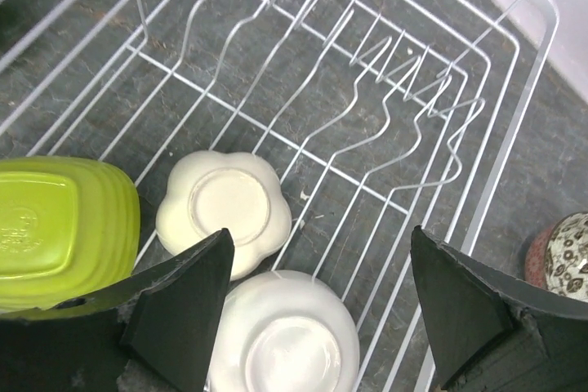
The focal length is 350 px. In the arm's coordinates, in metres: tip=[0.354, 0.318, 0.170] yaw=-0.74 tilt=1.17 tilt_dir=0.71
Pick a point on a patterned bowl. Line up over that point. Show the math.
Patterned bowl: pixel (585, 265)
Spot straight below the gripper: (272, 263)
Offset right in the image ≈ 0.317 m
Offset up in the image ≈ 0.004 m
Image right, in the arm's axes = (cos(yaw), sin(yaw)) = (cos(-0.74), sin(-0.74)) = (0.738, -0.674)
Image up, in the arm's axes = (-sin(yaw), cos(yaw)) = (0.674, 0.738)
Move = offset right × image right + offset up × image up = 0.317 × (0.738, -0.674) + 0.004 × (0.674, 0.738) = (0.237, -0.211) m
Goal = tip + move = (0.354, 0.318) + (0.237, -0.211) = (0.591, 0.107) m
Length of the move = √(0.237² + (-0.211)²) = 0.317 m
Lined up before moving (within 0.02 m)? 0.317 ≥ 0.02, so no
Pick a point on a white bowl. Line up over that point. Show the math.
White bowl: pixel (224, 187)
Spot straight below the gripper: (272, 263)
Offset right in the image ≈ -0.042 m
Offset up in the image ≈ 0.044 m
Image right, in the arm's axes = (cos(yaw), sin(yaw)) = (cos(-0.74), sin(-0.74)) = (0.738, -0.674)
Image up, in the arm's axes = (-sin(yaw), cos(yaw)) = (0.674, 0.738)
Move = offset right × image right + offset up × image up = -0.042 × (0.738, -0.674) + 0.044 × (0.674, 0.738) = (-0.001, 0.061) m
Goal = tip + move = (0.354, 0.318) + (-0.001, 0.061) = (0.353, 0.379) m
Length of the move = √((-0.001)² + 0.061²) = 0.061 m
Lined up before moving (within 0.02 m)? 0.061 ≥ 0.02, so no
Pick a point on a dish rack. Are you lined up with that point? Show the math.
Dish rack: pixel (351, 87)
Spot straight below the gripper: (272, 263)
Offset right in the image ≈ 0.072 m
Offset up in the image ≈ 0.175 m
Image right, in the arm's axes = (cos(yaw), sin(yaw)) = (cos(-0.74), sin(-0.74)) = (0.738, -0.674)
Image up, in the arm's axes = (-sin(yaw), cos(yaw)) = (0.674, 0.738)
Move = offset right × image right + offset up × image up = 0.072 × (0.738, -0.674) + 0.175 × (0.674, 0.738) = (0.171, 0.081) m
Goal = tip + move = (0.354, 0.318) + (0.171, 0.081) = (0.525, 0.399) m
Length of the move = √(0.171² + 0.081²) = 0.189 m
Lined up (within 0.02 m)? 0.189 ≥ 0.02, so no
